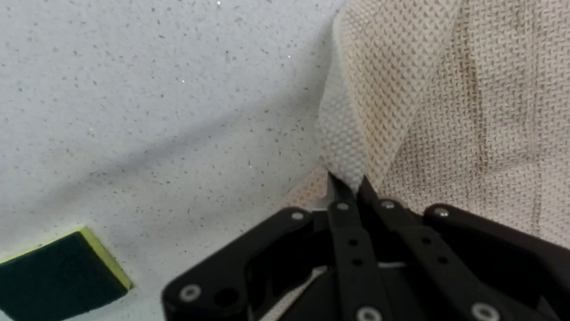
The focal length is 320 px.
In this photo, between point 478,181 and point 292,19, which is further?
point 478,181

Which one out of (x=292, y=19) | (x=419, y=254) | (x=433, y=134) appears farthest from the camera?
(x=433, y=134)

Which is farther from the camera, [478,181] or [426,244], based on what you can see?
[478,181]

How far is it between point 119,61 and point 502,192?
29.0cm

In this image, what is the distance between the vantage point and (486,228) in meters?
0.108

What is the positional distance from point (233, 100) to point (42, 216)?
19.1cm

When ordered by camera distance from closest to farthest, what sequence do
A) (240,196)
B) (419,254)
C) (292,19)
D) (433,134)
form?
(419,254) → (292,19) → (433,134) → (240,196)

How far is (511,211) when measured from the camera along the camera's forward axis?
0.250m

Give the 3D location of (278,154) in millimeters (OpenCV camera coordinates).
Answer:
(-7, -2, 240)

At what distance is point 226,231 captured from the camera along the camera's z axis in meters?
0.268

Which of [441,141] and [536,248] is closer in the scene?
[536,248]

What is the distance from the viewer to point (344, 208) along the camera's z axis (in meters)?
0.122

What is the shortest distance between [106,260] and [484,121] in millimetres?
313

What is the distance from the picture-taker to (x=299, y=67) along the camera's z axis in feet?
0.708

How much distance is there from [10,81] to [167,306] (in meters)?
0.234

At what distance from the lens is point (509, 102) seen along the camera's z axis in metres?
0.222

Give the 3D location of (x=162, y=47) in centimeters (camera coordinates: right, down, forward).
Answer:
(-8.2, -7.2, 21.3)

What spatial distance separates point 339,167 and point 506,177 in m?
0.163

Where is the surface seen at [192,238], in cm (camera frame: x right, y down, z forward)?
(-8.0, 6.8, 27.1)

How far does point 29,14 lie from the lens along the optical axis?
0.207 metres

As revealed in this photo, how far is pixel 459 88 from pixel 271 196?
15.3cm

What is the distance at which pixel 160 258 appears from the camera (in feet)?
0.919

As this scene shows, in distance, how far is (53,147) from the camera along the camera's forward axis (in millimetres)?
242
